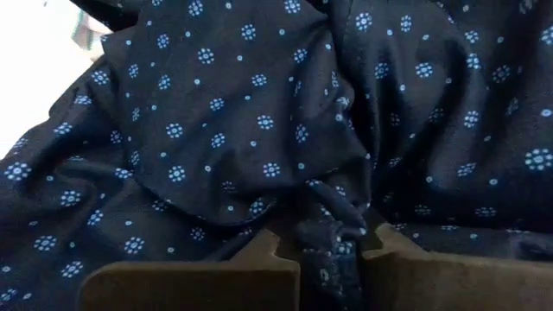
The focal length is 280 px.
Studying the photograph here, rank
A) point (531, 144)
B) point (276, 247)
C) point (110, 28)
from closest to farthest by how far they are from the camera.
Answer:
point (276, 247)
point (531, 144)
point (110, 28)

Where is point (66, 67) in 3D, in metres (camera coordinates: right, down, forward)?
(-0.084, -0.035, 0.110)

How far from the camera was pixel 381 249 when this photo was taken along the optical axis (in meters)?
0.06

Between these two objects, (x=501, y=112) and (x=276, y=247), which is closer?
(x=276, y=247)

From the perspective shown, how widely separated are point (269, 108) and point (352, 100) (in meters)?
0.03

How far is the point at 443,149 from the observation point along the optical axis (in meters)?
0.09

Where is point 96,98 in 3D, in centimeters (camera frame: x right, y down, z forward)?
(-6.8, -2.2, 10.2)

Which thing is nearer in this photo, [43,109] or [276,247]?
[276,247]

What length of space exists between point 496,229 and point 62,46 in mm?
176

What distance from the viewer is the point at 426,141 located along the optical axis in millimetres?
97

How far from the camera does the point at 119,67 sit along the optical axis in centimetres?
10.4

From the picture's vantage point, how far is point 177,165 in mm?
95

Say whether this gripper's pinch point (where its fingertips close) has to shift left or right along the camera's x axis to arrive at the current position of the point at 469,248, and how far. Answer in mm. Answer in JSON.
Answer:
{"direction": "right", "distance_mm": 49}

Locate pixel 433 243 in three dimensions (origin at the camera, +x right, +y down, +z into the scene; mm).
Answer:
(50, 28, 91)

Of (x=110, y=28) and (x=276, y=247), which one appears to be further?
(x=110, y=28)

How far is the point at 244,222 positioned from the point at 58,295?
0.07m

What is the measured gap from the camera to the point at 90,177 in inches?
3.92

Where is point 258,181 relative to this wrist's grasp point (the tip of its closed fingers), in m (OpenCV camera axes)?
(-0.017, -0.011, -0.017)

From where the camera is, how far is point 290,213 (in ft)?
0.28

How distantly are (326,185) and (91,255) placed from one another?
0.273ft

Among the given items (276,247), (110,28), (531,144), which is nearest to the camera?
(276,247)

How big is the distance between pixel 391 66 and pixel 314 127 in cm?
3.3

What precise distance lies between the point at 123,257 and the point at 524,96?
0.461 feet

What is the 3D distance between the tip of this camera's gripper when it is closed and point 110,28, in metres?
0.11

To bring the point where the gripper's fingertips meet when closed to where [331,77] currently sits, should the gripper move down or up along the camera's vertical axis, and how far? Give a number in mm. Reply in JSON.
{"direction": "up", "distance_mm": 46}

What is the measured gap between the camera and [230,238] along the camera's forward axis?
98 mm

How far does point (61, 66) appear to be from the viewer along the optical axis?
10.9cm
